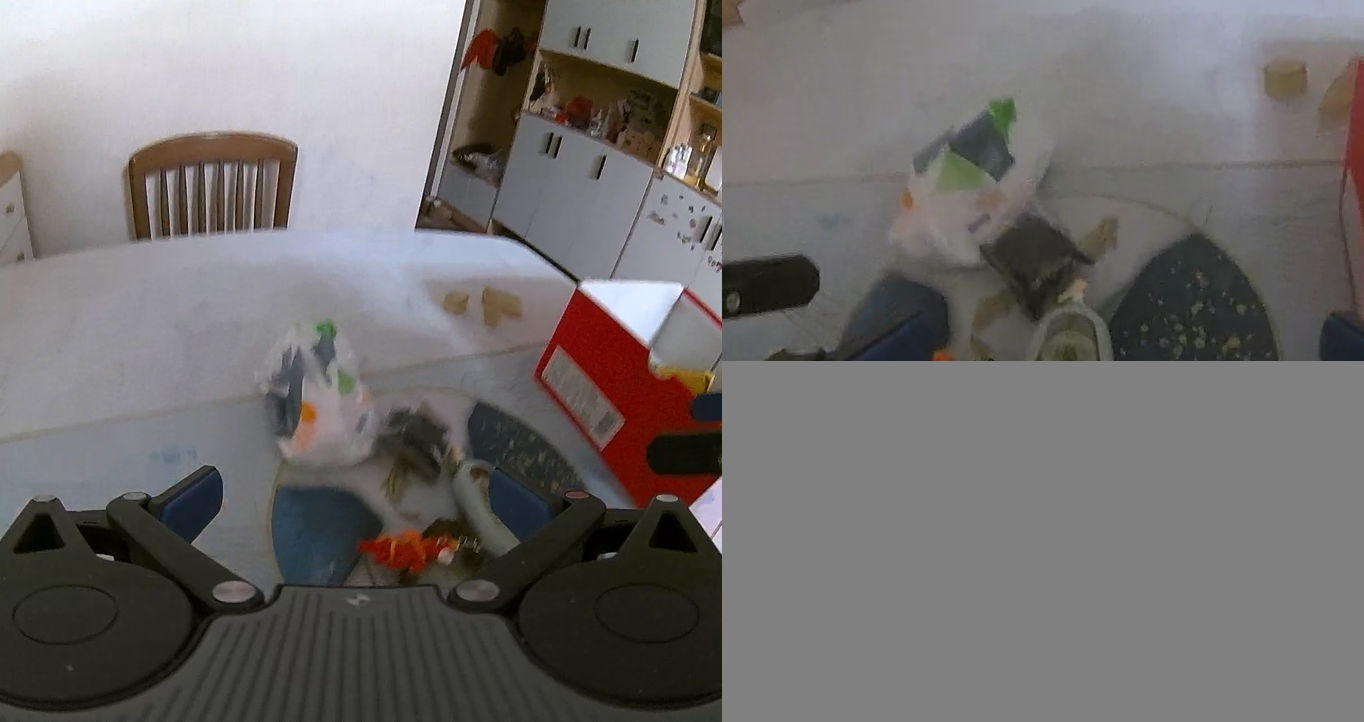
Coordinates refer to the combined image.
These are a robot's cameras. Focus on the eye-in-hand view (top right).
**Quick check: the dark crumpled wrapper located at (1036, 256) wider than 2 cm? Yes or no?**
yes

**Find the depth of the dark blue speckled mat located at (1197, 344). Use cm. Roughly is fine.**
30 cm

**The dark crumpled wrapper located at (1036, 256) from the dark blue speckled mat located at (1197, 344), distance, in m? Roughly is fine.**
0.10 m

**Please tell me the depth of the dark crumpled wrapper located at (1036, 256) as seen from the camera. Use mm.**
321 mm

